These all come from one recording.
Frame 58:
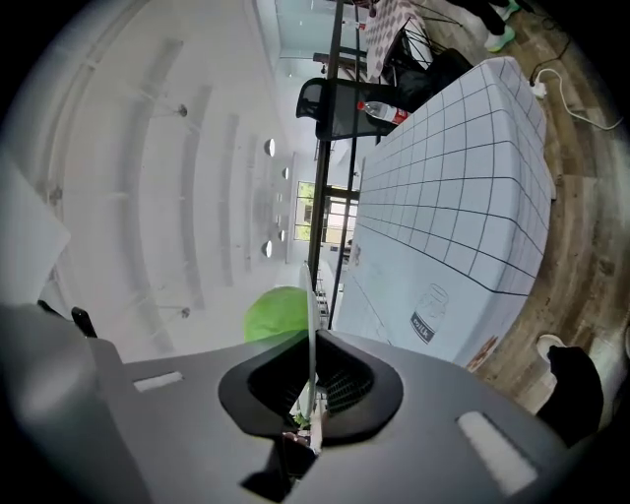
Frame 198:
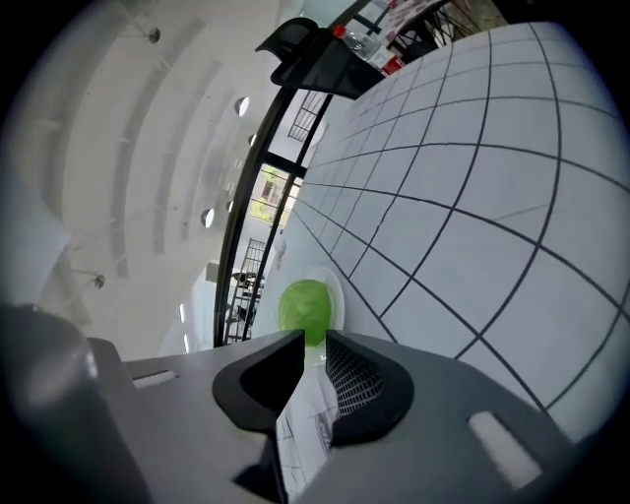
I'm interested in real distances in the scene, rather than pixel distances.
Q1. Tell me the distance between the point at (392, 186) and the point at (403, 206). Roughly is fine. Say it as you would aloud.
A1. Thirty-five millimetres

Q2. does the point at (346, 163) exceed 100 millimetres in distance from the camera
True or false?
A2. True

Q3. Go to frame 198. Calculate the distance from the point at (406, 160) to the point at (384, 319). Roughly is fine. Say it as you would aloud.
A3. One hundred seventy-four millimetres

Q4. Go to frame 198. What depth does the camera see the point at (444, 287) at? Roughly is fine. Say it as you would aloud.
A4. Eighty-six millimetres

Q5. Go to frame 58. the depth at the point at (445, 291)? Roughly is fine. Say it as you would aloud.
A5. Two hundred fifty millimetres

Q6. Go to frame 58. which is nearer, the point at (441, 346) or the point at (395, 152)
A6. The point at (441, 346)

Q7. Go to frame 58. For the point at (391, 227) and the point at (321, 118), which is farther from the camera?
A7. The point at (321, 118)

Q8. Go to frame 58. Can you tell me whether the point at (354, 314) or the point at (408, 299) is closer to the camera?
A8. The point at (408, 299)

